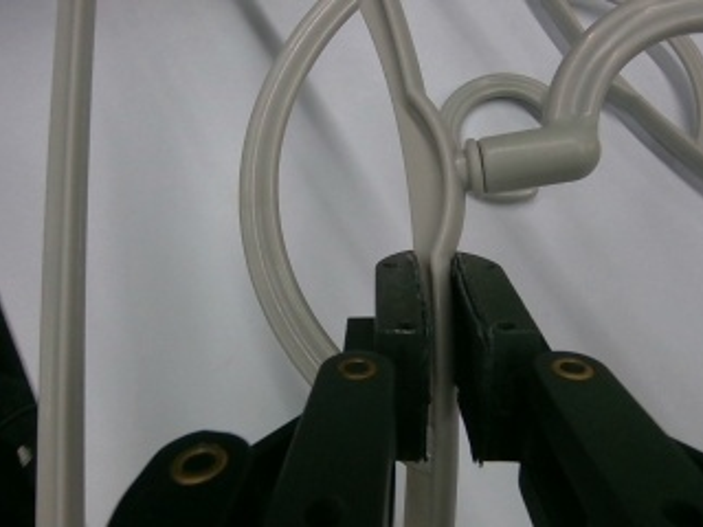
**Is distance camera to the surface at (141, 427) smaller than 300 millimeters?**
yes

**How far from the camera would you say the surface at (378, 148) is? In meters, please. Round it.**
Approximately 0.22 meters.

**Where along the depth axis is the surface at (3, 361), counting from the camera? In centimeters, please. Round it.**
33 centimeters.

